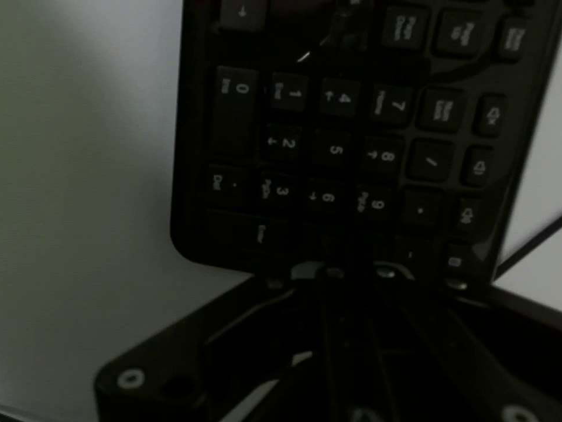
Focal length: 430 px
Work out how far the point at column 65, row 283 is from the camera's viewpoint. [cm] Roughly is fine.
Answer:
Roughly 20 cm.
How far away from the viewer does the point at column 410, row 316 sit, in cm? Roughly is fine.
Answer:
I'd say 10 cm.
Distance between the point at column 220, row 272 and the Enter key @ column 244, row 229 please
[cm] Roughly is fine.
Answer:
They're about 3 cm apart.
